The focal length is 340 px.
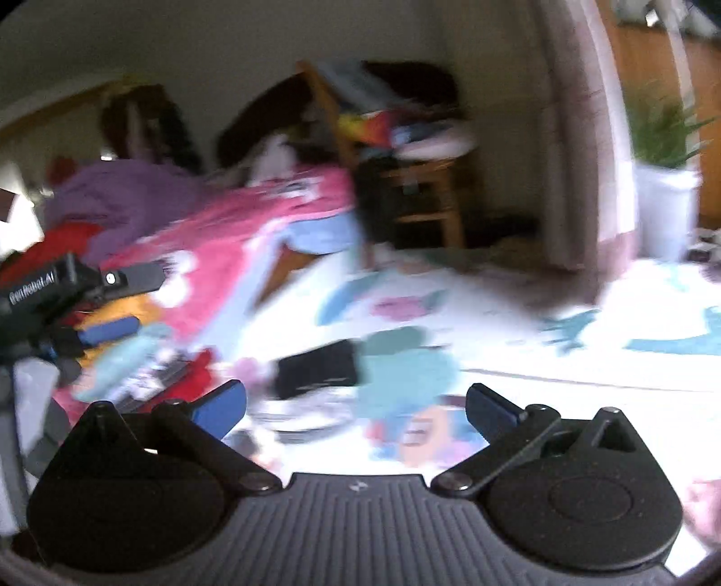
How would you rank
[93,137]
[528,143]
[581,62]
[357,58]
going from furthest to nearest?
[93,137] > [357,58] > [528,143] > [581,62]

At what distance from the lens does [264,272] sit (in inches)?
37.55

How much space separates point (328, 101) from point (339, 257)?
60.8cm

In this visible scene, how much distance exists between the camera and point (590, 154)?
578 mm

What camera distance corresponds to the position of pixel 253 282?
915mm

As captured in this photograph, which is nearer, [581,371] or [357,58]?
[581,371]

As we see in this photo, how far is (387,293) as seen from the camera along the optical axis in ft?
4.043

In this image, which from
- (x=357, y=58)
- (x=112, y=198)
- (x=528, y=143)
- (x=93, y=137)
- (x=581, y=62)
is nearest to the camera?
(x=581, y=62)

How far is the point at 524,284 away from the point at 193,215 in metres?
1.186

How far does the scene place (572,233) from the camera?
845 millimetres

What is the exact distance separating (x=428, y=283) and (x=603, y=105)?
0.858m

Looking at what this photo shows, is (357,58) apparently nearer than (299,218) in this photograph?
No

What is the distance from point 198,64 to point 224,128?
2.119ft

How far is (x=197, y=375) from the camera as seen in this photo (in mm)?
523

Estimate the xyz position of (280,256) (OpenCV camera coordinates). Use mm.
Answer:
(-235, -155, 1005)

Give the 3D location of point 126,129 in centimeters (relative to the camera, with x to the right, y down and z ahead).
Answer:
(-198.5, -153.1, 208.5)

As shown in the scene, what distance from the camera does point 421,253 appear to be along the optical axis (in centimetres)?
144.7

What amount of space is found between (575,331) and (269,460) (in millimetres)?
850

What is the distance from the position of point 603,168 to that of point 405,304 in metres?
0.762

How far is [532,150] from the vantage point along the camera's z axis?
1110 mm

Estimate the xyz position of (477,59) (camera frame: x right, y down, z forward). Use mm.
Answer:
(496, -1017, 1034)

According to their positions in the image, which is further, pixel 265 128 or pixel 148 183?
pixel 265 128

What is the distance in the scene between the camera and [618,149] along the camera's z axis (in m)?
0.596
